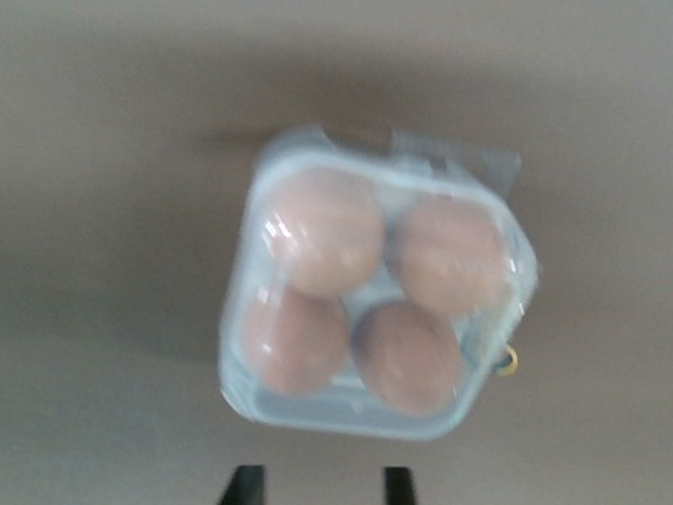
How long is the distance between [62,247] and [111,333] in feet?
0.147

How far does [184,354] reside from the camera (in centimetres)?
27.5

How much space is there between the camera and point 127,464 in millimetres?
300

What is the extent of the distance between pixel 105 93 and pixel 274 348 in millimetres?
110

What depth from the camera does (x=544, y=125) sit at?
24.7 centimetres

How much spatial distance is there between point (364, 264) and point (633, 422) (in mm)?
236

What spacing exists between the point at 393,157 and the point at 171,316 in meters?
0.118

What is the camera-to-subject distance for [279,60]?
0.723ft

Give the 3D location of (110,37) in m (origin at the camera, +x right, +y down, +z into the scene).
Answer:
(-0.077, -0.073, 0.209)

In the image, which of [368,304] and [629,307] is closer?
[368,304]

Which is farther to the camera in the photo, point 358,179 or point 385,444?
point 385,444

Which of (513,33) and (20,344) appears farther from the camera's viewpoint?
(20,344)

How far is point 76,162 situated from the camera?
22.8 cm

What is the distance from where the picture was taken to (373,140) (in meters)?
0.240

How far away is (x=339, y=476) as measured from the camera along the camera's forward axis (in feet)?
1.071

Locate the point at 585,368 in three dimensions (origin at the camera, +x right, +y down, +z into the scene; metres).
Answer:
(0.136, 0.063, 0.316)

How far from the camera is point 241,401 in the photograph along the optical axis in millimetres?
240

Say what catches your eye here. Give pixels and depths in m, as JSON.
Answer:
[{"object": "box", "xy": [373, 299], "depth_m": 0.241}]
